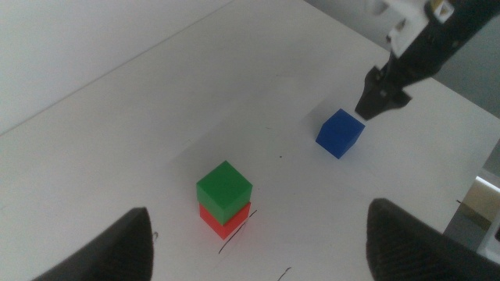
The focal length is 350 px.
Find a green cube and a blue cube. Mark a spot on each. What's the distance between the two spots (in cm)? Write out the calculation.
Green cube: at (223, 188), depth ≈ 42.6 cm
Blue cube: at (342, 128), depth ≈ 57.5 cm
Offset across the image ≈ 19.8 cm
Depth offset = 57.5 − 42.6 = 14.9 cm
Total distance = √(offset across the image² + depth offset²) = √(19.8² + 14.9²) = 24.8 cm
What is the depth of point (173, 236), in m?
0.508
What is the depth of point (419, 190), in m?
0.576
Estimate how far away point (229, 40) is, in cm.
75.9
